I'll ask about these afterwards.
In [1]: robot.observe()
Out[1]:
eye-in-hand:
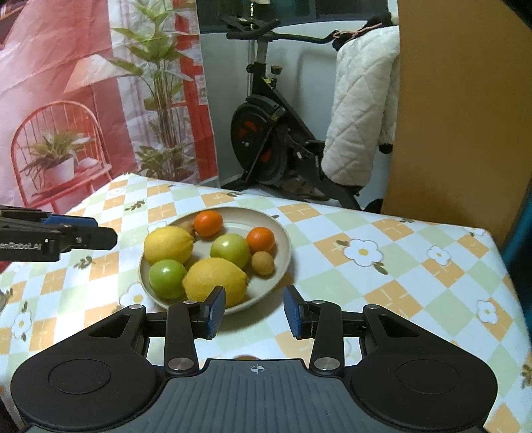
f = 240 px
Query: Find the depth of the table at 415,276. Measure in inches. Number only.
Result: 10.5
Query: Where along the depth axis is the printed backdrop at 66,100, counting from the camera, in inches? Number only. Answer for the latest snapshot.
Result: 24.8
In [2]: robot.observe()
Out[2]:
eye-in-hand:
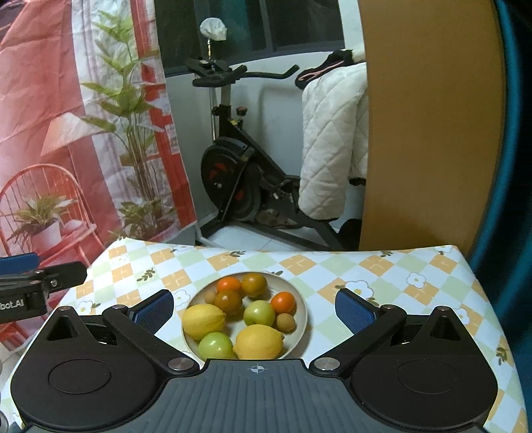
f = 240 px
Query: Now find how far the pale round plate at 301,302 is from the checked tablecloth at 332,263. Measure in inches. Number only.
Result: 5.3
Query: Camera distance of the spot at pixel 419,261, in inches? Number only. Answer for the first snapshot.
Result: 11.3
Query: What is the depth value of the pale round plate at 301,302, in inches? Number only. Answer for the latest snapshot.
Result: 14.7
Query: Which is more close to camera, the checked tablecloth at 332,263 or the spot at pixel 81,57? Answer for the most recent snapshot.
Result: checked tablecloth at 332,263
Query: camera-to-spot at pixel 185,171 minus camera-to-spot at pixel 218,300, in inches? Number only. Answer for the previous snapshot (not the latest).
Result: 39.2
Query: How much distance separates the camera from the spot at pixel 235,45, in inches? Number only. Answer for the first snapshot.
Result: 47.7
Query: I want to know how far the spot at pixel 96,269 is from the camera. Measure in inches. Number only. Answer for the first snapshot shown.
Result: 13.0
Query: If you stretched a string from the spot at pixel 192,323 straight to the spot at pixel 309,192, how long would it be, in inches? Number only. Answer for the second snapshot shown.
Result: 23.5
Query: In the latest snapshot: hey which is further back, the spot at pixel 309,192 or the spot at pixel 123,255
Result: spot at pixel 309,192
